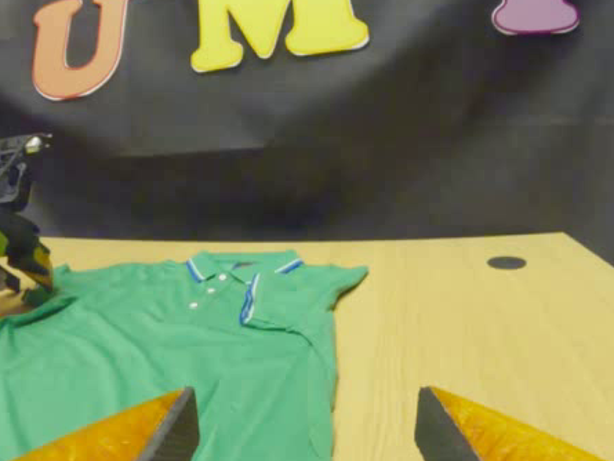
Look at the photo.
Estimate the distance from the camera to the surface at [33, 112]. In inches, please. Answer: 33.1
What's the distance to the surface at [137, 371] from the camera position? In inches, please. Answer: 13.3
Which object, the surface at [295, 399] or the surface at [533, 51], has more distance to the camera? Answer: surface at [533, 51]
Tell me by how much the surface at [300, 86] is farther from the camera than the surface at [398, 294]. In inches, please. Answer: 8.9
Compute the depth of the surface at [435, 28] in camera coordinates. In inches, please. Answer: 24.1
What is the direct line distance between the surface at [300, 86] and the surface at [137, 371]? In inches, please. Answer: 22.7
